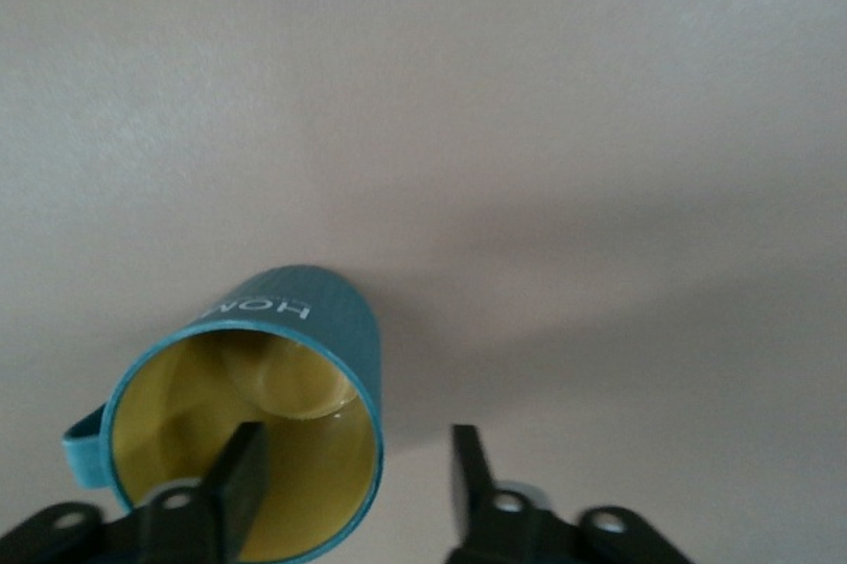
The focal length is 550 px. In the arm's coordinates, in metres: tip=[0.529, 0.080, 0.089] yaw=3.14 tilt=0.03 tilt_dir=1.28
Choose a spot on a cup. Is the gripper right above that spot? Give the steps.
Cup: pixel (283, 354)
Going straight down, the gripper lands at: (362, 445)
Error right in the image ≈ -0.042 m
Error up in the image ≈ 0.002 m
Image right, in the arm's axes = (cos(yaw), sin(yaw)) = (cos(3.14), sin(3.14)) = (-1.000, 0.002)
Image up, in the arm's axes = (-sin(yaw), cos(yaw)) = (-0.002, -1.000)
Move = error right × image right + error up × image up = -0.042 × (-1.000, 0.002) + 0.002 × (-0.002, -1.000) = (0.042, -0.002) m
Goal = tip + move = (0.529, 0.080) + (0.042, -0.002) = (0.571, 0.078) m
Distance to move = √(0.042² + (-0.002)²) = 0.042 m
Lined up (within 0.02 m)? 0.042 ≥ 0.02, so no
